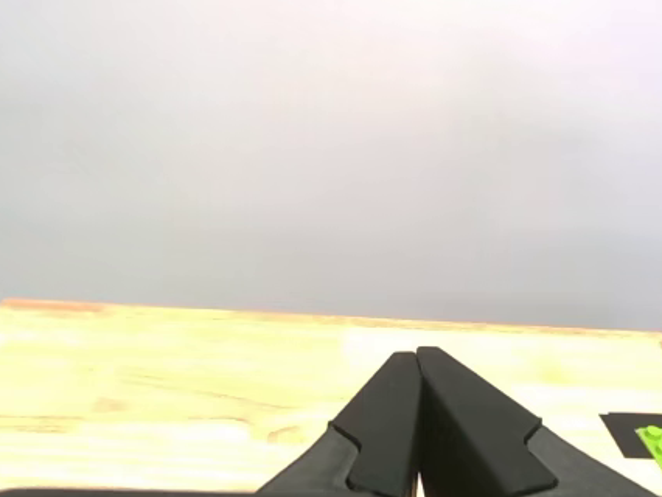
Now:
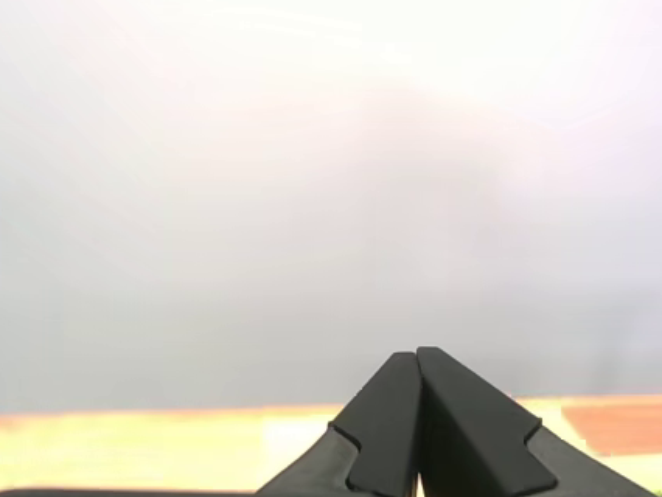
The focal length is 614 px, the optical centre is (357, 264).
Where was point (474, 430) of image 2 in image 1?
on the gripper
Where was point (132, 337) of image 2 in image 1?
[215, 254]
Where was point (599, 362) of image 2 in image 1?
out of view
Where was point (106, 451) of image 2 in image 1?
[189, 341]
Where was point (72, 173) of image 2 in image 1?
[163, 84]
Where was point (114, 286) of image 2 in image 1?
[199, 201]
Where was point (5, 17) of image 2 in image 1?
out of view
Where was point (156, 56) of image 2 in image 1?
out of view
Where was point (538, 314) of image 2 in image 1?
[631, 258]
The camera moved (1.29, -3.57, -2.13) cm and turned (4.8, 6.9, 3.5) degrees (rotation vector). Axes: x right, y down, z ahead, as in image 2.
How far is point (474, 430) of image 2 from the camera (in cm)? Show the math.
In image 1: it moves with the camera, so can't triangulate
Depth ~ 7.2 cm
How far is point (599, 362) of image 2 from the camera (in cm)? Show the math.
In image 1: out of view, so can't triangulate
Depth ~ 116.2 cm
